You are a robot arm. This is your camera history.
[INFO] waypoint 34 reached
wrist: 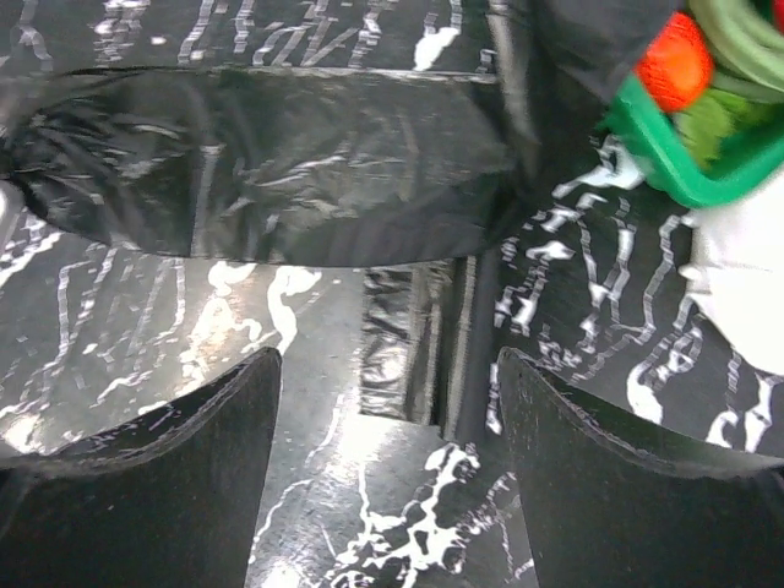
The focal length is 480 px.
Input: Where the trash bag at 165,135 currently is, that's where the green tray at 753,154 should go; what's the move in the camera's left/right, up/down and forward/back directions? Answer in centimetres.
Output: 30 left, then 4 up, then 9 forward
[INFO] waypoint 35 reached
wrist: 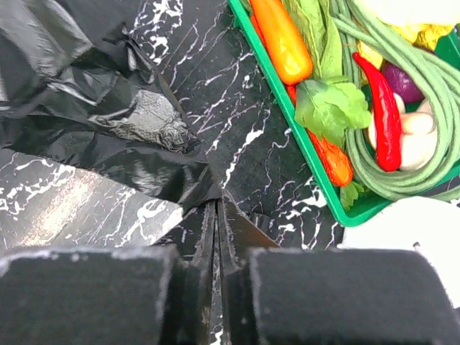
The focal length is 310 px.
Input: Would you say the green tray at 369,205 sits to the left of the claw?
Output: no
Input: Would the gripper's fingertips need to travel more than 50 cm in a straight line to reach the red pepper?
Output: no
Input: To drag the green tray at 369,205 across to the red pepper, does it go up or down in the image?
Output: up
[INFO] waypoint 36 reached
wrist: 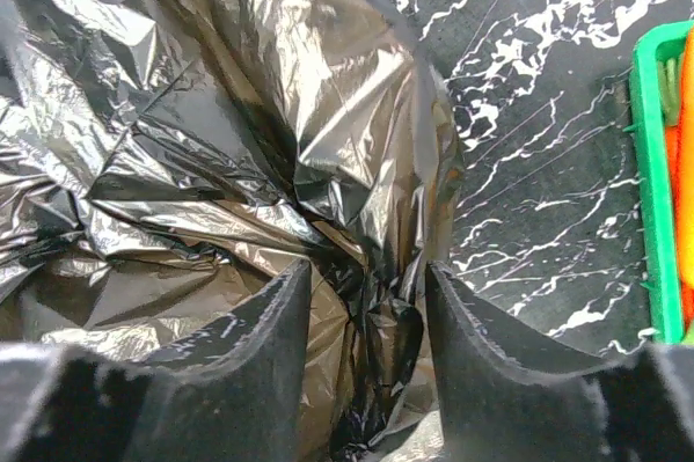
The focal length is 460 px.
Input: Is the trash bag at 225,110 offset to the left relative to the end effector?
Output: yes
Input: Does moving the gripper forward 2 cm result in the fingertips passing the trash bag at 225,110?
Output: no
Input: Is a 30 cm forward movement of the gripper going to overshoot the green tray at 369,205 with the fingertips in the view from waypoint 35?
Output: yes
